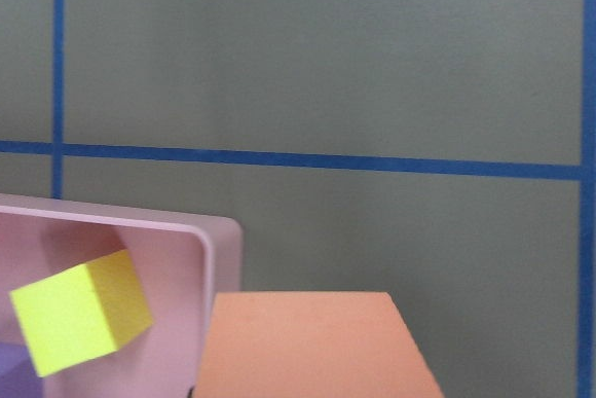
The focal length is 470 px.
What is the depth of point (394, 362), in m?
0.15
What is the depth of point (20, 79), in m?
0.39
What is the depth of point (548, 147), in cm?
31.4
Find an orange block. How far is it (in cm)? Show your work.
Position in the image: (274, 344)
Edges: (206, 345), (415, 345)
Size in pixels = 415 - 206 = 209 px
Real size: about 6.8 cm
Distance = focal length * real size / size in pixels = 470 * 6.8 / 209 = 15.3 cm
